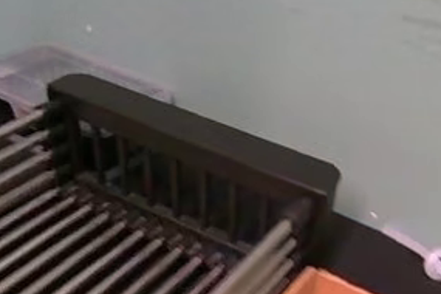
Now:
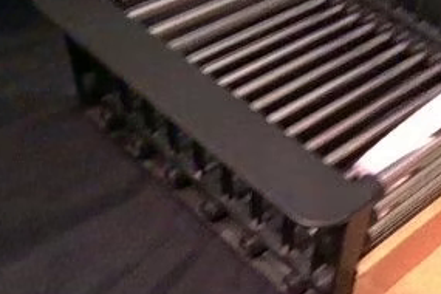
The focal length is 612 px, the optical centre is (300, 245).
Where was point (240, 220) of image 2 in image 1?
out of view
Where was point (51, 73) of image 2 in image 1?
out of view
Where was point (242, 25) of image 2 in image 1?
out of view
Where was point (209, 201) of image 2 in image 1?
out of view
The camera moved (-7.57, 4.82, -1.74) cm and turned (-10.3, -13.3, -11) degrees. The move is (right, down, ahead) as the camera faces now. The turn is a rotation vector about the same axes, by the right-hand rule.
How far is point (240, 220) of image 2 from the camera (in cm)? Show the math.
In image 1: out of view, so can't triangulate
Depth: about 31.2 cm
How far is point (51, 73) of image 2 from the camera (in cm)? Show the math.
In image 1: out of view, so can't triangulate
Depth: about 40.8 cm
